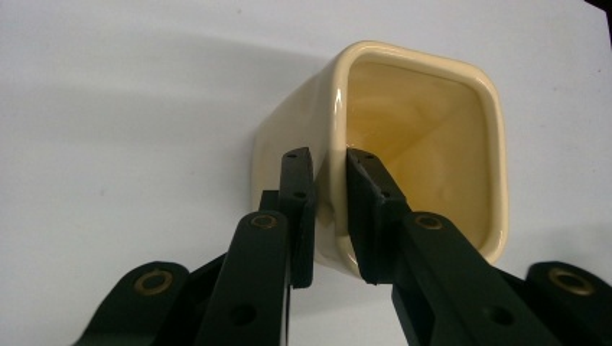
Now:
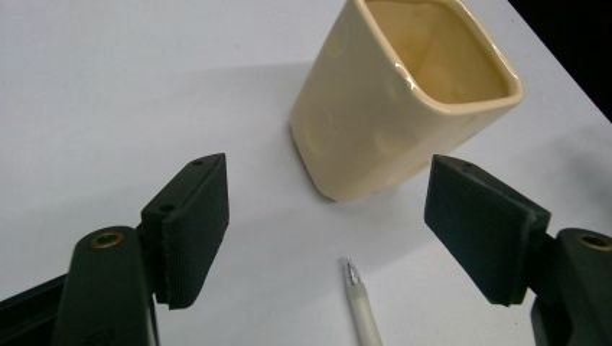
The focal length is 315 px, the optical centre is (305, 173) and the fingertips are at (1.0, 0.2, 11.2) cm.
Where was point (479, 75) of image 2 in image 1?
[471, 192]
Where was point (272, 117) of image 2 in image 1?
[243, 116]
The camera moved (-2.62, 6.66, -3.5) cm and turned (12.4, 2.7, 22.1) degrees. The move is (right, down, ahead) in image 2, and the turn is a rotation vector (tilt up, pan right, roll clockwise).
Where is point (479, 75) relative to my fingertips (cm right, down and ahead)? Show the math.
Match in image 1: (471, 192)
Lens distortion: small
Without the rotation = (471, 192) rotated by (-12.4, -2.7, -22.1) degrees = (463, 198)
Parallax in y = 198 − 75 = 123 px
Pixels from centre = 198 − 173 = 25 px
Depth = (focal length × move down − pixels from centre × move ahead) / parallax = (315 × 6.66 − 25 × (-3.5)) / 123 = (2097.9 − (-87.5)) / 123 = 2185.4 / 123 = 17.8 cm
Right of the camera = (x − centre x) × depth / focal length = (479 − 305) × 17.8 / 315 = 9.8 cm
Down from the camera = (y − centre y) × depth / focal length = (75 − 173) × 17.8 / 315 = -5.5 cm
From the fingertips = (right, down, depth) − fingertips = (9.8, -5.5, 17.8) − (1.0, 0.2, 11.2) = (8.8, -5.7, 6.6) cm
Between the fingers? no
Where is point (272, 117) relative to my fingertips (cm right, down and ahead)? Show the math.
Match in image 1: (243, 116)
Lens distortion: small
Without the rotation = (243, 116) rotated by (-12.4, -2.7, -22.1) degrees = (224, 213)
Parallax in y = 213 − 117 = 96 px
Pixels from centre = 213 − 173 = 40 px
Depth = (focal length × move down − pixels from centre × move ahead) / parallax = (315 × 6.66 − 40 × (-3.5)) / 96 = (2097.9 − (-140)) / 96 = 2237.9 / 96 = 23.3 cm
Right of the camera = (x − centre x) × depth / focal length = (272 − 305) × 23.3 / 315 = -2.4 cm
Down from the camera = (y − centre y) × depth / focal length = (117 − 173) × 23.3 / 315 = -4.1 cm
From the fingertips = (right, down, depth) − fingertips = (-2.4, -4.1, 23.3) − (1.0, 0.2, 11.2) = (-3.4, -4.3, 12.1) cm
Between the fingers? no
